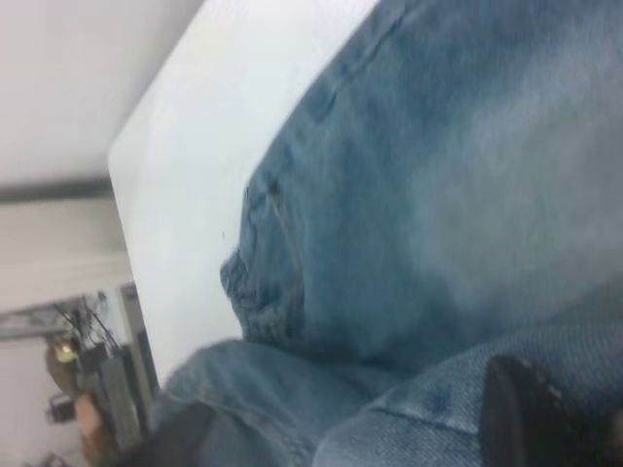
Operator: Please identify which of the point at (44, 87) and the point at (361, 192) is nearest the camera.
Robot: The point at (361, 192) is nearer.
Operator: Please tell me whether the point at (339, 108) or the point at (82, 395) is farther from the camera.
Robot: the point at (82, 395)
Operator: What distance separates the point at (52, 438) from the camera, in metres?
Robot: Its depth is about 2.548 m.
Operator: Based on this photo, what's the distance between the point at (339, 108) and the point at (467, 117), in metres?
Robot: Looks like 0.094 m.
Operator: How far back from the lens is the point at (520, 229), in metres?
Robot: Its depth is about 0.238 m.
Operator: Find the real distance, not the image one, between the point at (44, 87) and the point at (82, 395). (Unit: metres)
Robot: It's about 1.819 m.
